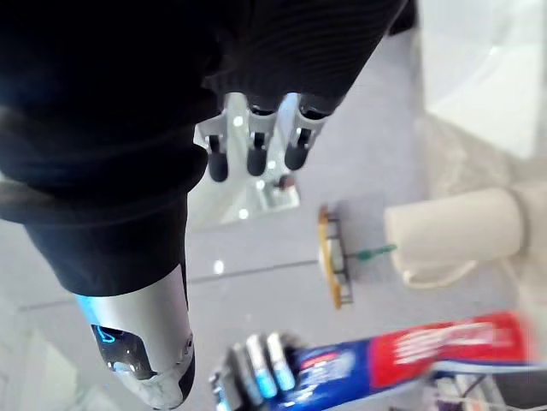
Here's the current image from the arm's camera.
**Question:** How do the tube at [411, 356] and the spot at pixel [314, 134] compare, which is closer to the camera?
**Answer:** The spot at pixel [314, 134] is closest.

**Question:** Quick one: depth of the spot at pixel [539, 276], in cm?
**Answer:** Depth: 21.2 centimeters.

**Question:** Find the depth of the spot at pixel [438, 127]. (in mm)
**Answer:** Around 409 millimeters.

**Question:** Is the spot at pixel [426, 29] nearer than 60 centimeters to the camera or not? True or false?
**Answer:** True

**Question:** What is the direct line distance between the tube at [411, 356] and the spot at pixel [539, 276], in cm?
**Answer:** About 13.0 centimeters apart.

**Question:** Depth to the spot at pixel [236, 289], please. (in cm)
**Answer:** Around 97.2 centimeters.

